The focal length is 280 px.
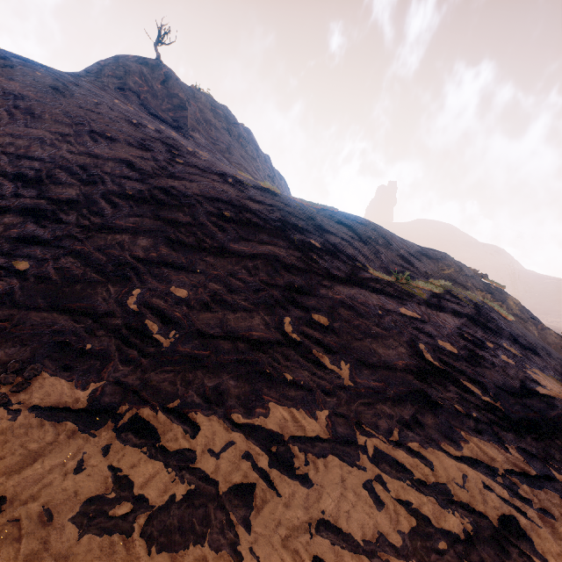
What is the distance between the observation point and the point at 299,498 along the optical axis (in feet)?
9.39

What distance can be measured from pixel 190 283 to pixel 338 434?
4.11 m

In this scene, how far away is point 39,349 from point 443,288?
1090cm

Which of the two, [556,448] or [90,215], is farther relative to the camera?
[90,215]

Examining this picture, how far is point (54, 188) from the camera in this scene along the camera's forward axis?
26.4 ft

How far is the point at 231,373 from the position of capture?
4277mm

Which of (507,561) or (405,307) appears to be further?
(405,307)

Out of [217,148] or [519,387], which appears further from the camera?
[217,148]

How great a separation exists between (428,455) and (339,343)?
2.26 metres

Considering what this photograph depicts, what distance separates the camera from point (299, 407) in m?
3.97

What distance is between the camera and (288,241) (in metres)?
8.72

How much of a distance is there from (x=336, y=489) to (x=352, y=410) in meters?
1.28

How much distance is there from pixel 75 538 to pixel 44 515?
1.15ft

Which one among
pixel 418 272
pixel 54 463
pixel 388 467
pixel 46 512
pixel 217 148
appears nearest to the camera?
pixel 46 512

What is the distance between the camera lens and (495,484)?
141 inches

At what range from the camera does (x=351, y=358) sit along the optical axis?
207 inches

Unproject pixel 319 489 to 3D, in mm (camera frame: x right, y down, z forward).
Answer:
(408, 2229, 3004)

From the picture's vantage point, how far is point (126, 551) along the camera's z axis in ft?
7.17

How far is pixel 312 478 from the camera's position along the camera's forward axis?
10.2ft

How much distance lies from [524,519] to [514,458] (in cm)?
111

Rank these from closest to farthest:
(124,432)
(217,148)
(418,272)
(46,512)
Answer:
1. (46,512)
2. (124,432)
3. (418,272)
4. (217,148)

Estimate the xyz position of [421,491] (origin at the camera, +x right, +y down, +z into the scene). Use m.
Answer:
(1.61, 2.42, 3.24)

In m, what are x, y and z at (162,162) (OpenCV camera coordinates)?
(-4.67, -4.67, 11.11)
